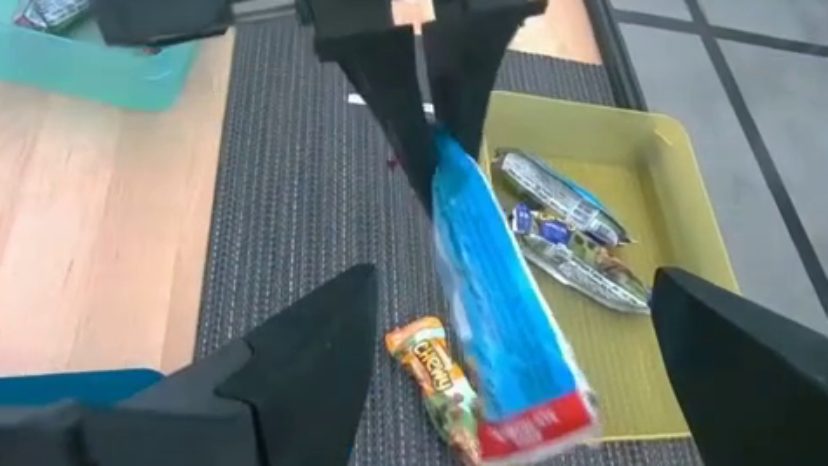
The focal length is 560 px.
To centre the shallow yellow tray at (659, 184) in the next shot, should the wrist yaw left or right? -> right
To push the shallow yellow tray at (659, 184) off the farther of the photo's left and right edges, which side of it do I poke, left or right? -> right
